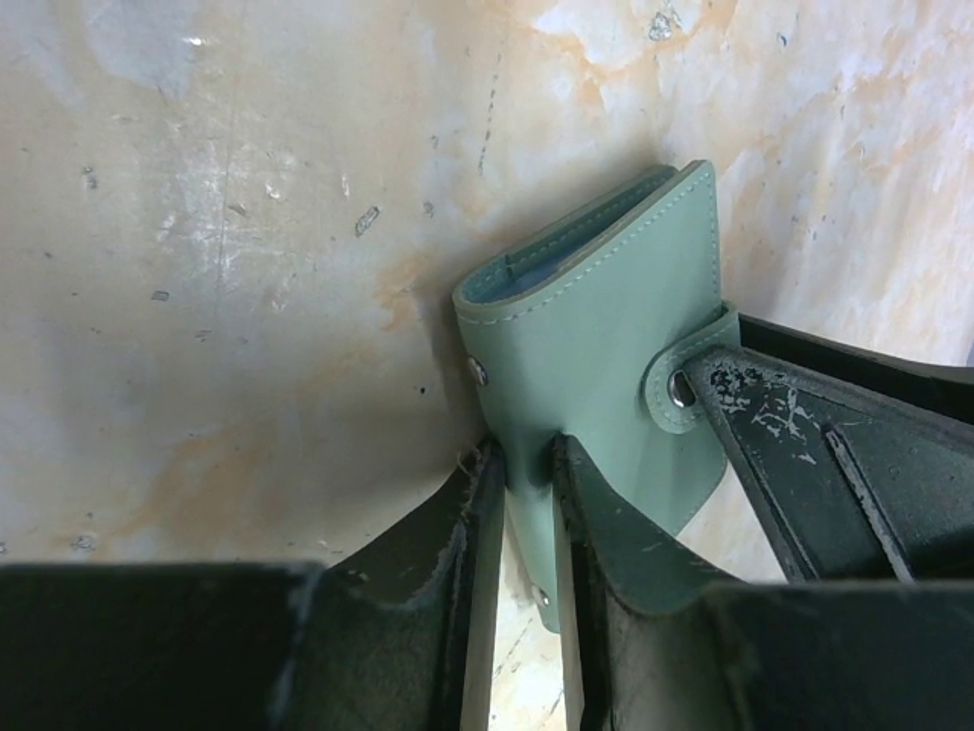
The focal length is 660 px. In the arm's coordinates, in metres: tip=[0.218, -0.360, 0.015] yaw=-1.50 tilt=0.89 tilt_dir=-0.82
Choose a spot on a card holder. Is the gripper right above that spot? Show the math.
Card holder: at (598, 366)
Going straight down, the gripper lands at: (523, 451)
Offset right in the image: about 0.014 m
Offset up in the image: about 0.019 m
Image right, in the arm's axes = (cos(yaw), sin(yaw)) = (cos(-1.50), sin(-1.50)) = (0.071, -0.997)
Image up, in the arm's axes = (-sin(yaw), cos(yaw)) = (0.997, 0.071)
Move = offset right * image right + offset up * image up = 0.014 * (0.071, -0.997) + 0.019 * (0.997, 0.071) = (0.020, -0.013) m
Goal = tip + move = (0.218, -0.360) + (0.020, -0.013) = (0.238, -0.373) m
Distance to move = sqrt(0.020^2 + (-0.013)^2) = 0.024 m
Lined up (within 0.02 m)? 0.024 >= 0.02, so no
